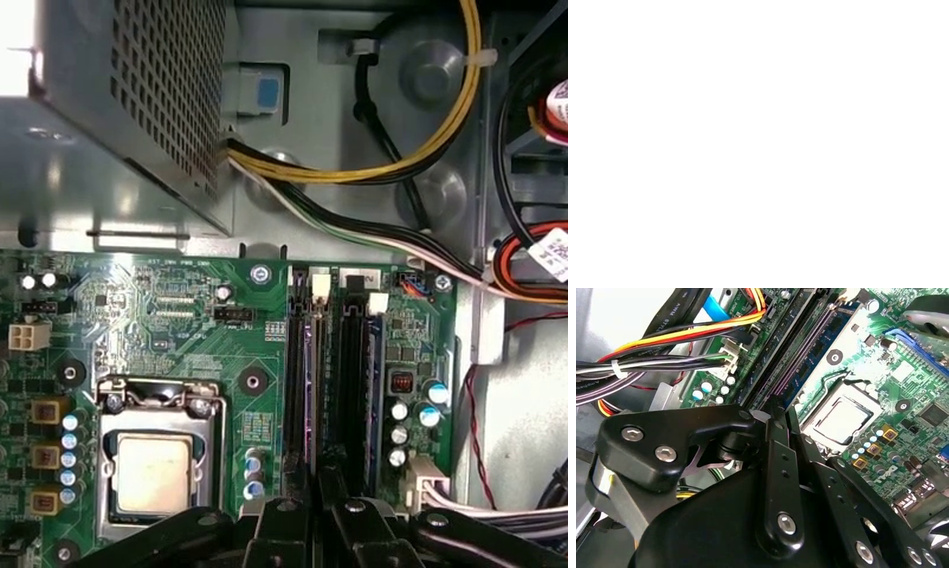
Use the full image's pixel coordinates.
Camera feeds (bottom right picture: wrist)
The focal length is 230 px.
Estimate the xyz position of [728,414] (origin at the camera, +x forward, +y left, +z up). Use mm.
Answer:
(111, 16, 6)

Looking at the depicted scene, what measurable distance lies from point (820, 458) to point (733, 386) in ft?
0.281

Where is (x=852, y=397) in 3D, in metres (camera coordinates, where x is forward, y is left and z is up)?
(0.179, -0.070, 0.022)

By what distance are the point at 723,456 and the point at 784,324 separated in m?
0.091

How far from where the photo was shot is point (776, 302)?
0.144 metres

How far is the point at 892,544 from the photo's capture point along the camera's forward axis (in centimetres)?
8.3

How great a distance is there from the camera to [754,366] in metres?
0.160

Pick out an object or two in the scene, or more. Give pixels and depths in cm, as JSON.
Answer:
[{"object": "processor socket", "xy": [841, 419], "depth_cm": 18.8}]

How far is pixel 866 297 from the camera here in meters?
0.140

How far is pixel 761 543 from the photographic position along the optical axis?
6.2 cm

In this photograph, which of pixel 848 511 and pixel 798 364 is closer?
pixel 848 511

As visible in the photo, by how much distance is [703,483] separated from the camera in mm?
242

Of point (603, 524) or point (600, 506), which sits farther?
point (603, 524)

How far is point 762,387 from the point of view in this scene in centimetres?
17.1

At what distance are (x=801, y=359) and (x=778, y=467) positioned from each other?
0.098 metres

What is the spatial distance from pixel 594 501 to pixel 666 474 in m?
0.031

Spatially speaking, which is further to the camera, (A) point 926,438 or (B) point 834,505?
(A) point 926,438

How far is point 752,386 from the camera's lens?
0.519ft
